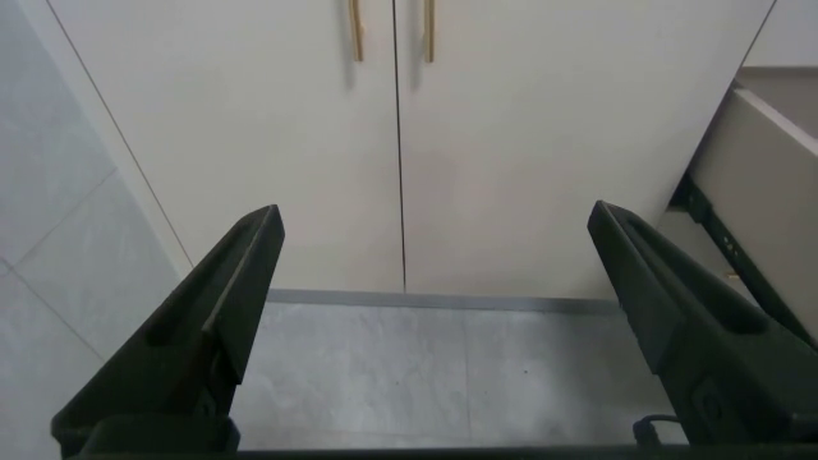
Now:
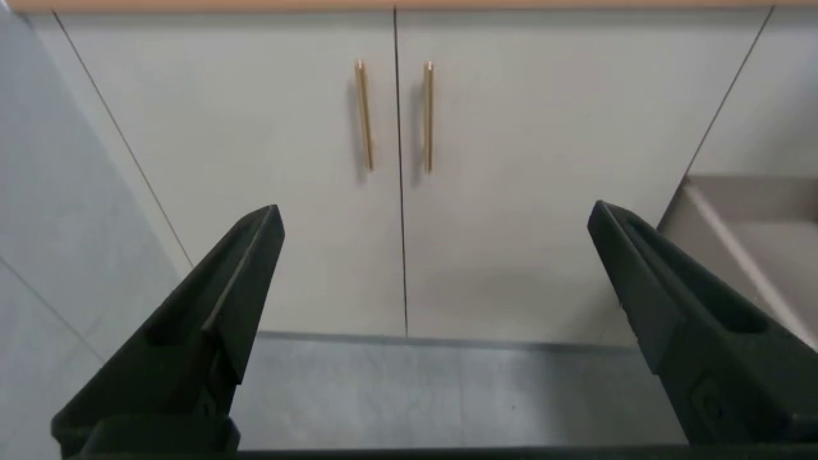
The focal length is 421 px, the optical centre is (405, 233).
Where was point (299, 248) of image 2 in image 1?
[280, 179]
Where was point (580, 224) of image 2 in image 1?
[608, 140]
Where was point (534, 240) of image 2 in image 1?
[553, 164]
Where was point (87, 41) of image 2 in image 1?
out of view
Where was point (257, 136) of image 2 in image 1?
[224, 22]
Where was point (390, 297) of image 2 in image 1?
[386, 242]
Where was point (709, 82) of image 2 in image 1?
out of view
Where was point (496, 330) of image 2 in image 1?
[506, 284]
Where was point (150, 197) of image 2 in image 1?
[103, 112]
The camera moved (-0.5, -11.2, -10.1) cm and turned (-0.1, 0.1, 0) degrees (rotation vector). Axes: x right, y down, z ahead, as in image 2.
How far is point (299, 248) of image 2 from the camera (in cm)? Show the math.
In image 1: (280, 179)
Lens distortion: small
Corrected for the turn = (280, 179) rotated by (0.1, -0.1, 0) degrees = (279, 178)
Shift in y = 178 − 248 = -70 px
Pixels from centre = 178 − 233 = -55 px
Depth = (focal length × move down − pixels from centre × move ahead) ÷ shift = (421 × (-11.2) − (-55) × (-10.1)) ÷ (-70) = (-4715.2 − 555.5) ÷ (-70) = -5270.7 ÷ (-70) = 75.3 cm
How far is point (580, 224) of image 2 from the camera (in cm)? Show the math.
In image 1: (608, 140)
Lens distortion: small
Corrected for the turn = (608, 140) rotated by (0.1, -0.1, 0) degrees = (607, 139)
Shift in y = 139 − 224 = -85 px
Pixels from centre = 139 − 233 = -94 px
Depth = (focal length × move down − pixels from centre × move ahead) ÷ shift = (421 × (-11.2) − (-94) × (-10.1)) ÷ (-85) = (-4715.2 − 949.4) ÷ (-85) = -5664.6 ÷ (-85) = 66.6 cm
